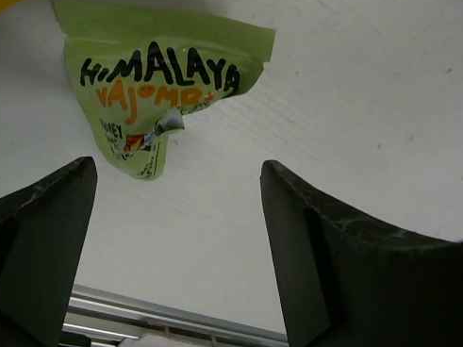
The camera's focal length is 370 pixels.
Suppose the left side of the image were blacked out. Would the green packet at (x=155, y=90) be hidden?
Yes
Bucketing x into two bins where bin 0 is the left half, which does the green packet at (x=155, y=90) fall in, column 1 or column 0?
Column 0
